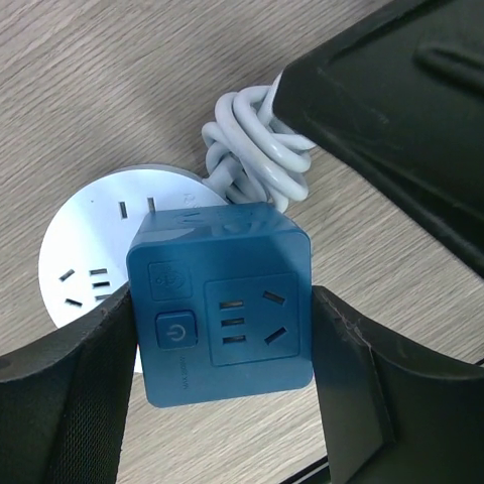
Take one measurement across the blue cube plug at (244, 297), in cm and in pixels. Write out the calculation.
Real size ~ 5.7 cm
Edges: (135, 312), (311, 289)
Apparent size = sqrt((311 - 135)**2 + (312 - 289)**2) = 177 px
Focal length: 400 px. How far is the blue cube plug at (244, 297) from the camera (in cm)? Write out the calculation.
Distance = focal length * real size / apparent size = 400 * 5.7 / 177 = 12.9 cm
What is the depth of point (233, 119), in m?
0.155
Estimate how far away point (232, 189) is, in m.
0.180
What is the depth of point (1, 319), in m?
0.213
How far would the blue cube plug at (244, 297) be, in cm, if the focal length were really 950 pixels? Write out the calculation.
Distance = focal length * real size / apparent size = 950 * 5.7 / 177 = 30.6 cm
